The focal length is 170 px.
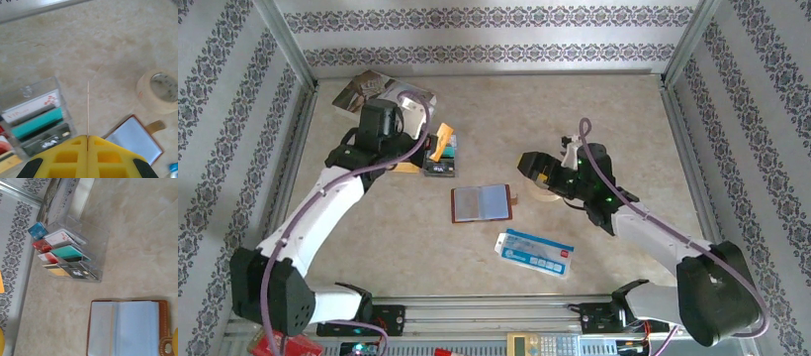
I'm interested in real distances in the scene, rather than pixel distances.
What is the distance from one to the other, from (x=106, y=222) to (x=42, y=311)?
333 mm

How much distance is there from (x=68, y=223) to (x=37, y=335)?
36.7cm

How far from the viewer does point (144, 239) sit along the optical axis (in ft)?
0.905

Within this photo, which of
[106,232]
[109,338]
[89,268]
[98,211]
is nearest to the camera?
[109,338]

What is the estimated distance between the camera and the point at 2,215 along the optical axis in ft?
2.409

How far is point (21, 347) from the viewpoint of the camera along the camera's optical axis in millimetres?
599

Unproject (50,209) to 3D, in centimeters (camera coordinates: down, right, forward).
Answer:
(-18.8, -12.5, 56.3)

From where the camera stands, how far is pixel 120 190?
0.356m

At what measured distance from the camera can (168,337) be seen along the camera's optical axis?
193 mm

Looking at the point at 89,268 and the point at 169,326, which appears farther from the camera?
the point at 89,268

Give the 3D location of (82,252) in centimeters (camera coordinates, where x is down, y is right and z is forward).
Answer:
(-2.6, -1.3, 32.2)

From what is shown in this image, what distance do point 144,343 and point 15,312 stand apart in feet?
2.119

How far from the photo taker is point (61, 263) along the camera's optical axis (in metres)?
0.408

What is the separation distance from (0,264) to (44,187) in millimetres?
373

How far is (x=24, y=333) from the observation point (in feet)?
1.990

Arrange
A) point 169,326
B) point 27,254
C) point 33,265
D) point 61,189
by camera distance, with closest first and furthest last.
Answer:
point 169,326, point 61,189, point 33,265, point 27,254

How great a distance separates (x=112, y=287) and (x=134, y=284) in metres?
0.049

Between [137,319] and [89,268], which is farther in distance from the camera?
[89,268]

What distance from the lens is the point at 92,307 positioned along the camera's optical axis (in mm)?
322

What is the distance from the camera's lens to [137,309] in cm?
24.0

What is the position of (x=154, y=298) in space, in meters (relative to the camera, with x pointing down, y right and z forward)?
(0.044, 0.090, 0.237)

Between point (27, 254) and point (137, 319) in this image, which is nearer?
point (137, 319)

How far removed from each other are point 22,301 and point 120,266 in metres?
0.582
